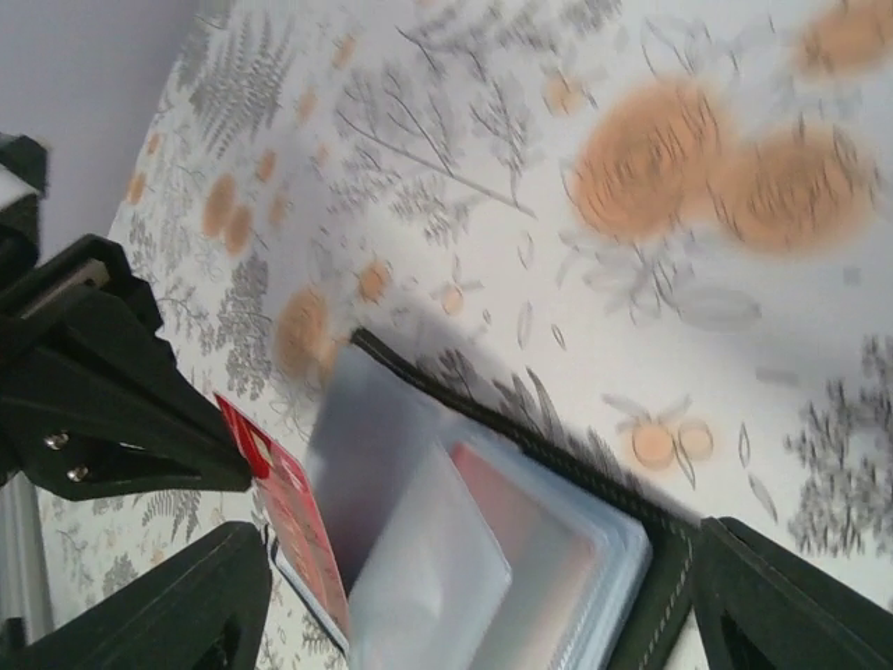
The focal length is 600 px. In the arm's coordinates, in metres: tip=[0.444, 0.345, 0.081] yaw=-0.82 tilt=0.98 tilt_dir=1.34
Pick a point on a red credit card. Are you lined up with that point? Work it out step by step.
Red credit card: at (281, 475)
Where the gripper would land if lowered vertically: (649, 549)
Gap right in the image ≈ -0.110 m
Gap up in the image ≈ 0.022 m
Image right, in the arm's axes = (cos(yaw), sin(yaw)) = (cos(-0.82), sin(-0.82)) = (0.682, -0.731)
Image up, in the arm's axes = (-sin(yaw), cos(yaw)) = (0.731, 0.682)
Move = gap right × image right + gap up × image up = -0.110 × (0.682, -0.731) + 0.022 × (0.731, 0.682) = (-0.059, 0.095) m
New position = tip + move = (0.444, 0.345) + (-0.059, 0.095) = (0.385, 0.440) m
Length of the move = √((-0.059)² + 0.095²) = 0.112 m
Lined up (within 0.02 m)? 0.112 ≥ 0.02, so no
